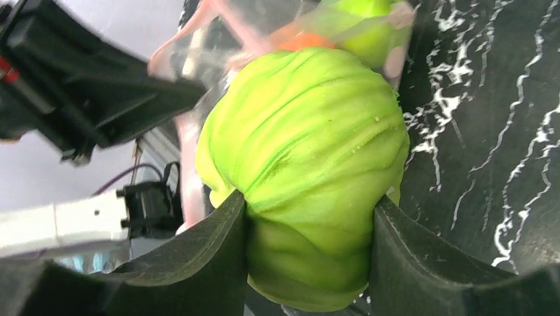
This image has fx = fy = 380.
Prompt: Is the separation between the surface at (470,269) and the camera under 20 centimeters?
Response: yes

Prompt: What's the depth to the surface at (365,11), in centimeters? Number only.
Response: 33

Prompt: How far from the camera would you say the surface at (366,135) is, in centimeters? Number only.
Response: 12

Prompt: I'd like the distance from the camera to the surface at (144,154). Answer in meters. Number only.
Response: 0.90

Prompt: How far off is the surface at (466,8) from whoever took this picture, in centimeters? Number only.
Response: 35

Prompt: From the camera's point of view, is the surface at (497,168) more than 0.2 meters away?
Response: yes

